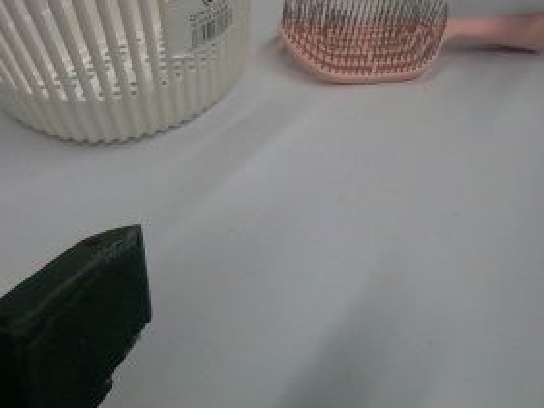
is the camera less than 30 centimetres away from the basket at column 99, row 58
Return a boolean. true
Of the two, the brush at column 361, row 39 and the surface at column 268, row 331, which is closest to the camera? the surface at column 268, row 331
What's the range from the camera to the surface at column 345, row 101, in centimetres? 27.5 centimetres
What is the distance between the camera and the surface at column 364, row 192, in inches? 8.9 inches
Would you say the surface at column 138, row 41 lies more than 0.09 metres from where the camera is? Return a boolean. true
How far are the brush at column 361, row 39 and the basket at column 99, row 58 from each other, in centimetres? 18.5 centimetres
